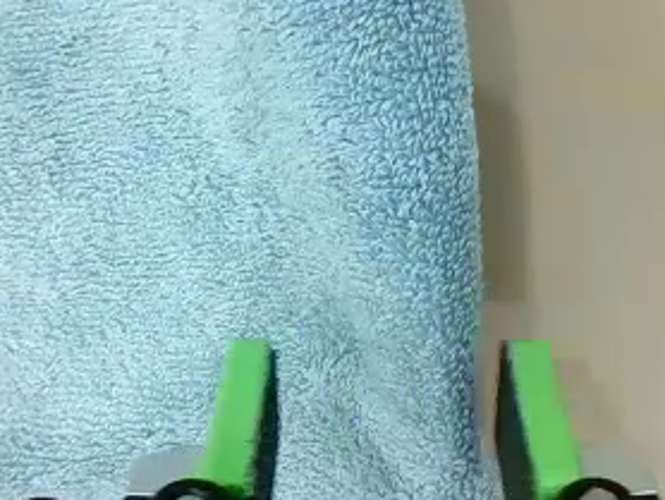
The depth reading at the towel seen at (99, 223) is 156 millimetres.
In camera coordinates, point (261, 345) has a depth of 139 millimetres.
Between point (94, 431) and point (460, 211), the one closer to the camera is point (460, 211).
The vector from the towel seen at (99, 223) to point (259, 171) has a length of 34 millimetres.
